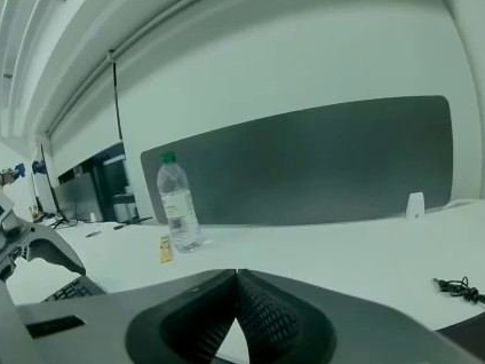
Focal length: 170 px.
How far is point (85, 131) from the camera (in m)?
1.12
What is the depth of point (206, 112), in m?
0.70
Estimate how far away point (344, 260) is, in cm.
23.6
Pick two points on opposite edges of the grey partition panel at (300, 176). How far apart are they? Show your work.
Actual span ≈ 24.0 cm
Opposite edges: (292, 112), (306, 224)
Span in the image = √((306 - 292)² + (224 - 112)²) = 113 px
